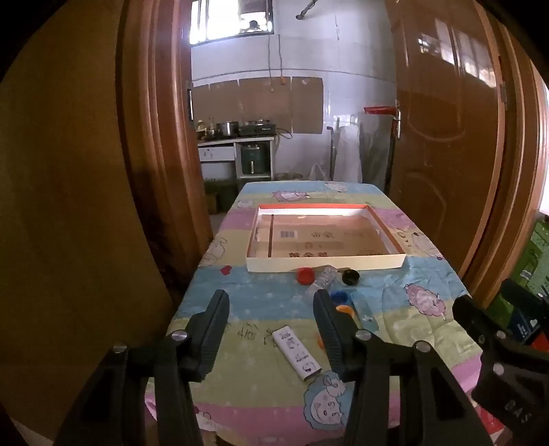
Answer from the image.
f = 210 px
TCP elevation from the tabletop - 14.9 centimeters
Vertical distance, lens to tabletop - 24.9 centimeters
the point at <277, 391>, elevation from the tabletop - 0.0 centimeters
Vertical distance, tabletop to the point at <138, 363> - 17.8 centimeters
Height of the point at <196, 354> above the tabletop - 17.8 centimeters
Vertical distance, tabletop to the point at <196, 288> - 0.0 centimeters
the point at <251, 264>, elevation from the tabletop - 1.8 centimeters
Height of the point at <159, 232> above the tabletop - 9.2 centimeters
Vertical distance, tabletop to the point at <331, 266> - 1.7 centimeters
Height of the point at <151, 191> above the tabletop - 16.3 centimeters
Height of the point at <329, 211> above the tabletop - 1.5 centimeters
